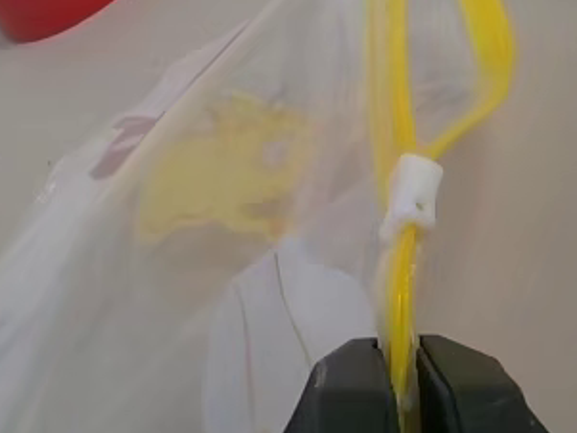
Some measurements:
> Now find how far the spot at (160, 8) is from the spot at (464, 395). Report lengths in cm.
33.0cm.
> i need the depth for the spot at (487, 240)
Report lengths in cm.
18.5cm.
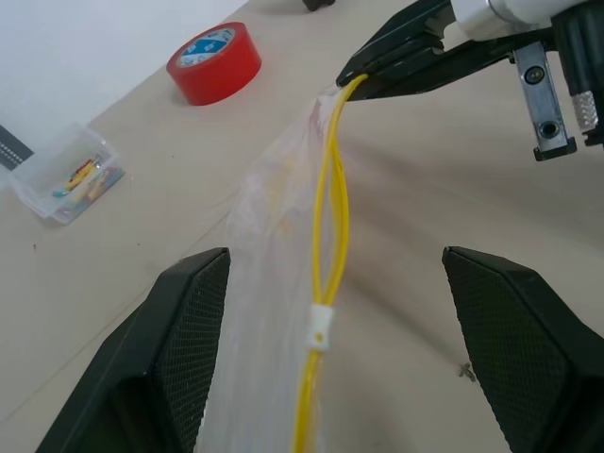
> Now find how far the spot at (424, 58) is from the spot at (208, 46). Report lengths in cm.
36.4cm.
> i need the depth for the spot at (487, 394)
Report lengths in cm.
8.1cm.
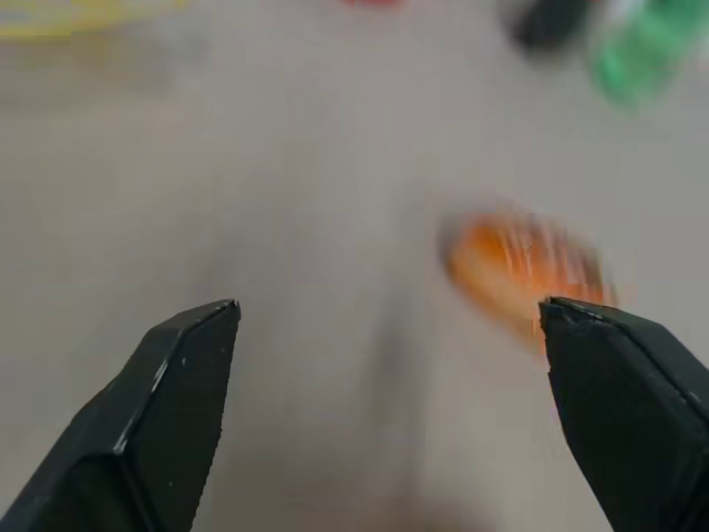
> Now find how far the orange speckled snack at (522, 267) is from the spot at (578, 379). Report lengths in cm.
11.9cm.
> i need the depth for the orange speckled snack at (522, 267)
Report lengths in cm.
19.4cm.
